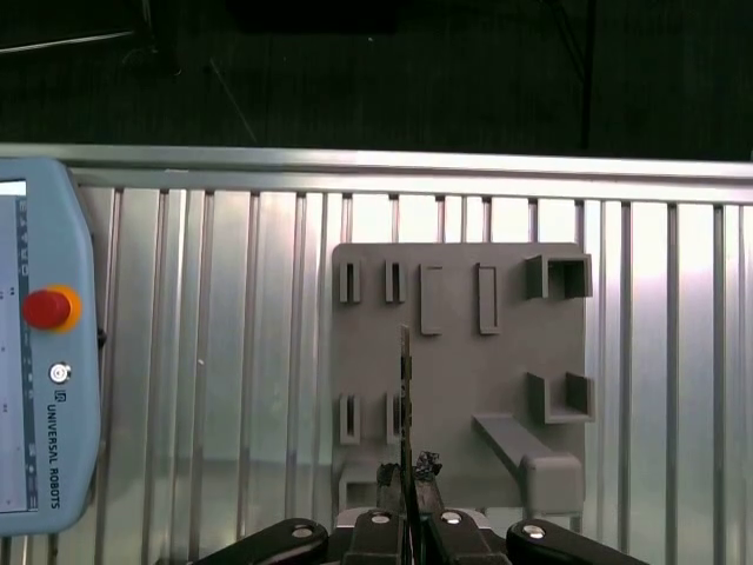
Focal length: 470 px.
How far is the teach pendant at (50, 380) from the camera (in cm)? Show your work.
Actual size ≈ 29.0 cm
Edges: (50, 159), (50, 533)
Apparent size = 533 - 159 = 374 px
Distance = focal length · actual size / apparent size = 470 · 29.0 / 374 = 36.4 cm
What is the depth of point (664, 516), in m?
0.38
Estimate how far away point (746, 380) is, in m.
0.39
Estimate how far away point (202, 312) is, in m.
0.39
